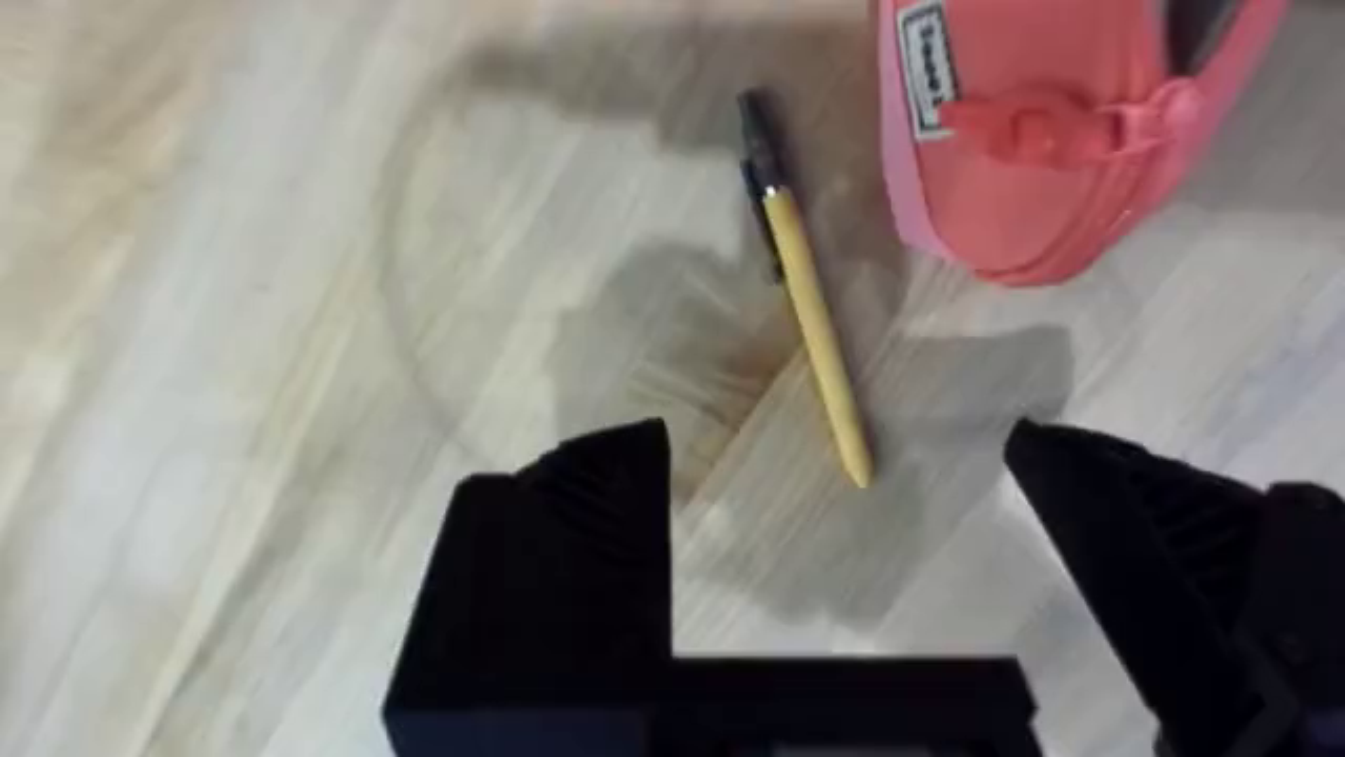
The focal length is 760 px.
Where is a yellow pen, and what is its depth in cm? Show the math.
Location: (810, 326)
Edge pixels: (746, 93), (856, 484)
Size in the image = √((856 - 746)² + (484 - 93)²) = 406 px
Real size ≈ 14.3 cm
Distance from the camera = focal length · real size / size in the image = 760 · 14.3 / 406 = 26.8 cm
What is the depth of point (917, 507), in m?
0.291
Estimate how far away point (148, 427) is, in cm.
30.2
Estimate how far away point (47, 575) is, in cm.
32.1
